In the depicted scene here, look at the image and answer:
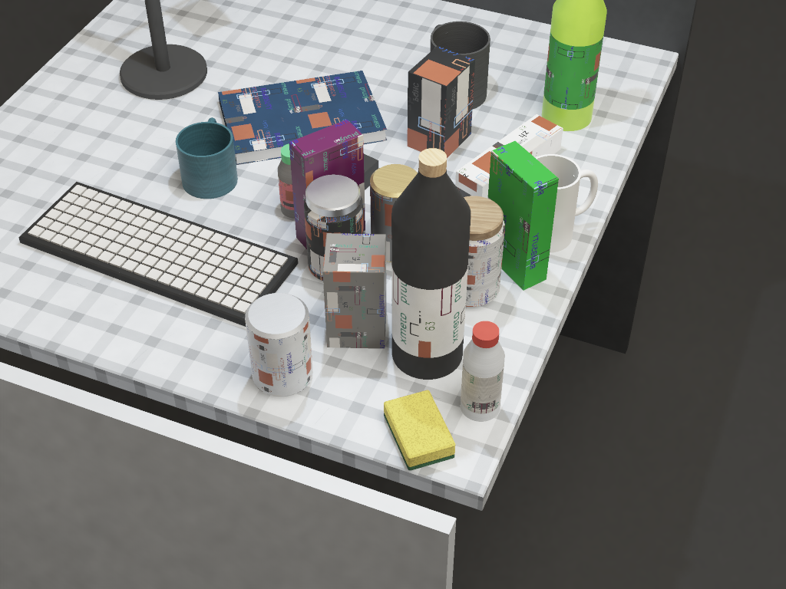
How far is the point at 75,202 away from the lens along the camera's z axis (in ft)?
5.597

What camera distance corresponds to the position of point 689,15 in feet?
6.350

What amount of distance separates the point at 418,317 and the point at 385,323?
0.138 m

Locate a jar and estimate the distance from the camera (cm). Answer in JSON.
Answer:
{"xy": [330, 215], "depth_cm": 153.1}

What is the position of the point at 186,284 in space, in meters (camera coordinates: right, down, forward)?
(-0.266, -0.012, 1.593)

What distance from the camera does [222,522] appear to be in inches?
53.05

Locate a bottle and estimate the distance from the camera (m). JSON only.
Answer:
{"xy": [429, 271], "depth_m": 1.371}

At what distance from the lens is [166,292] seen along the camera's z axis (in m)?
1.591

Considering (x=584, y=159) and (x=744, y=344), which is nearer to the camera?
(x=584, y=159)

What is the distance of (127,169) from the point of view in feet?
5.852

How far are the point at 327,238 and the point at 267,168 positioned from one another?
0.339 metres

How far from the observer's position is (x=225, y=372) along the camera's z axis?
4.954 ft

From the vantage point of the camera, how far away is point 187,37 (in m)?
2.021

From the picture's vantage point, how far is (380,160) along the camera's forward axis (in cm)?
179.7

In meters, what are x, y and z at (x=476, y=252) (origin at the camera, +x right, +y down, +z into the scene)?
(0.102, -0.051, 1.512)

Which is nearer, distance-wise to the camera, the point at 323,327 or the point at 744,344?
the point at 323,327

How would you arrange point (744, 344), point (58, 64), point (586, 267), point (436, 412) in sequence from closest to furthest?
point (436, 412) < point (586, 267) < point (58, 64) < point (744, 344)

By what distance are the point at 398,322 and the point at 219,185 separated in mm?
412

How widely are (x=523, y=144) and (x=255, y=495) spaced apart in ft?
2.352
